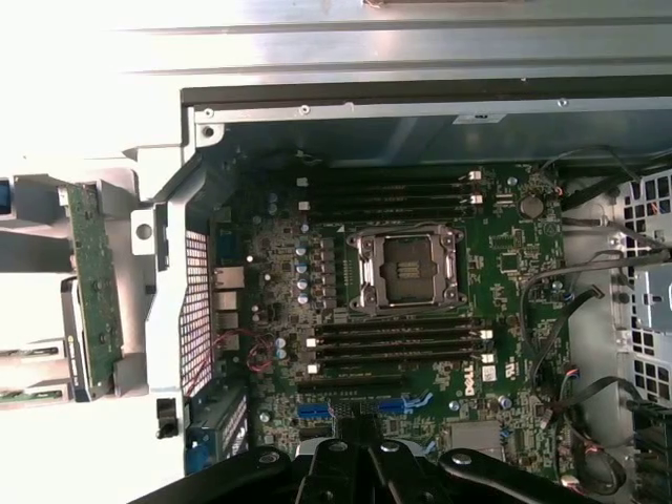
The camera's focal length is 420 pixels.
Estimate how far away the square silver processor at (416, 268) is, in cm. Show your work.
True span: about 8.4 cm
Edge pixels: (360, 272), (455, 266)
Apparent span = sqrt((455 - 360)^2 + (272 - 266)^2) = 95 px
Depth = focal length * true span / apparent span = 420 * 8.4 / 95 = 37.1 cm
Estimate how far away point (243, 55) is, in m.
0.385
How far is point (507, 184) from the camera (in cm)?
37.0
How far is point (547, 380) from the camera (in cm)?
36.1
